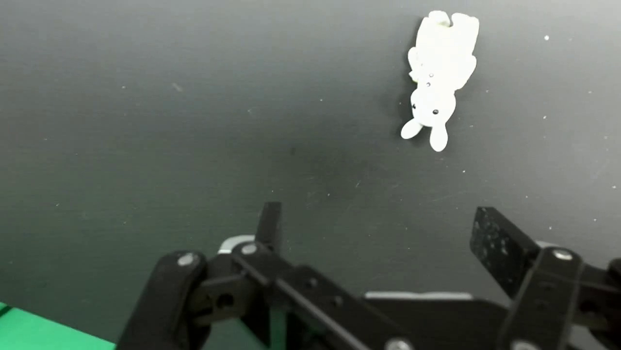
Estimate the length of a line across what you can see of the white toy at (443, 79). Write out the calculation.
Real span ≈ 4.0 cm
Opposite edges: (411, 67), (462, 86)
Apparent span = √((462 - 411)² + (86 - 67)²) = 54 px
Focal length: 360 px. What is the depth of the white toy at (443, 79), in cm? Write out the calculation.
Distance = focal length × real span / apparent span = 360 × 4.0 / 54 = 26.7 cm
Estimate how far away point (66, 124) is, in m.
0.350
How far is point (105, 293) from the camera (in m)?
0.430
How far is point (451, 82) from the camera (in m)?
0.257
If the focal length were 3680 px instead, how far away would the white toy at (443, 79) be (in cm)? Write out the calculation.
Distance = focal length × real span / apparent span = 3680 × 4.0 / 54 = 272.6 cm
